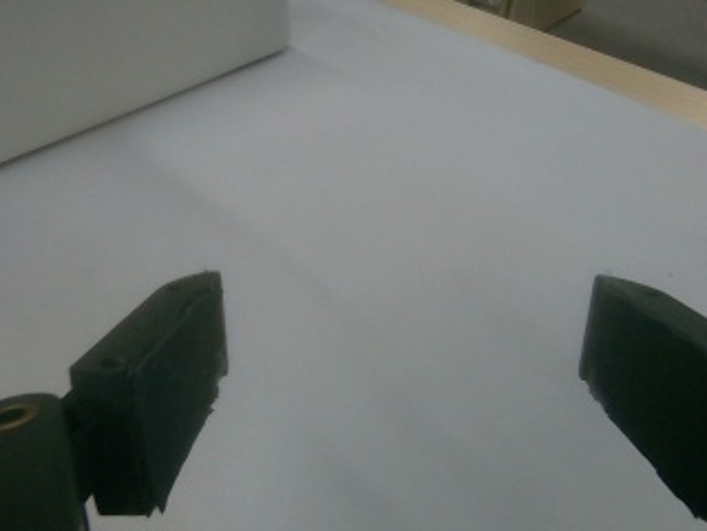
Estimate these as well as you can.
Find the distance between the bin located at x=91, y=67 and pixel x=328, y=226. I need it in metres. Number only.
0.187

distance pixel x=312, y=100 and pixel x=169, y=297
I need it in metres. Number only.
0.282

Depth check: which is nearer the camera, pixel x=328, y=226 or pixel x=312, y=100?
pixel x=328, y=226

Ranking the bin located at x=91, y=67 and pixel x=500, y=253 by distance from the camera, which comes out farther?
bin located at x=91, y=67

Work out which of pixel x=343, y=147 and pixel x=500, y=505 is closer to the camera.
pixel x=500, y=505

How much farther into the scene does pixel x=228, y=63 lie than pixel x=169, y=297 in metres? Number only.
0.274

